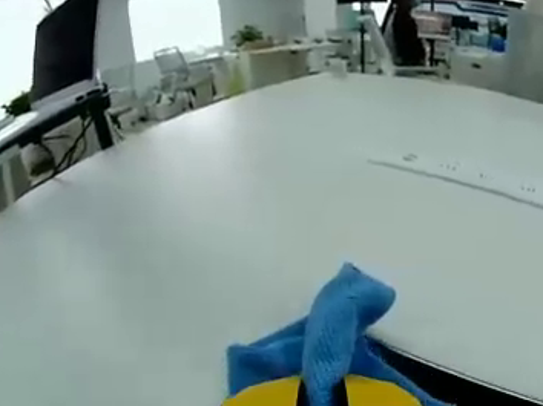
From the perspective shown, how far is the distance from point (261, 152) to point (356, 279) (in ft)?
0.92

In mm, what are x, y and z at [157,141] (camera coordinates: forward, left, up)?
(509, 190, 104)

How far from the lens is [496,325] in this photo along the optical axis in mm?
131

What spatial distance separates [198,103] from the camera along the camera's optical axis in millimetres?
4184

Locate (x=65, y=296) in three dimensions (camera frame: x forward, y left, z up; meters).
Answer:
(0.202, 0.159, -0.065)

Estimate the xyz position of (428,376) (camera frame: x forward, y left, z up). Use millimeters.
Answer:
(113, -67, -74)

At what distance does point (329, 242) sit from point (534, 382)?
0.510ft

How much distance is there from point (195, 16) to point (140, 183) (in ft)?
17.60

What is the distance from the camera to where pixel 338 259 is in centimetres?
19.9

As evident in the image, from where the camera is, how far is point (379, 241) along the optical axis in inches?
8.22

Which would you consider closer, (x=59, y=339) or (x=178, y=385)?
(x=178, y=385)

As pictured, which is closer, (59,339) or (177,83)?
(59,339)

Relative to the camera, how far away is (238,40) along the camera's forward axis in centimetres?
381.4

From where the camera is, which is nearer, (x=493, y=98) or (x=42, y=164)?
(x=493, y=98)

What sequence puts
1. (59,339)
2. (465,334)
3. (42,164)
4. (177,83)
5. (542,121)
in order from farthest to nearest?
(177,83), (42,164), (542,121), (59,339), (465,334)

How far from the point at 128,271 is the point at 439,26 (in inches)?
114.69

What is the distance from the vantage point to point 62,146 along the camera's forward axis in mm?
923

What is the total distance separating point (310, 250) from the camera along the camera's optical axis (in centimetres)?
21.2

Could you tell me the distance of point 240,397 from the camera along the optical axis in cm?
8.4

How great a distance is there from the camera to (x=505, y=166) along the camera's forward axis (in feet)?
0.95

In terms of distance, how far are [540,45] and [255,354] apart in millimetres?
972

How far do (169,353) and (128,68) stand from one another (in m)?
4.98

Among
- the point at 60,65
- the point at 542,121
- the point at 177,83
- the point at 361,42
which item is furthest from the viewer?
the point at 177,83
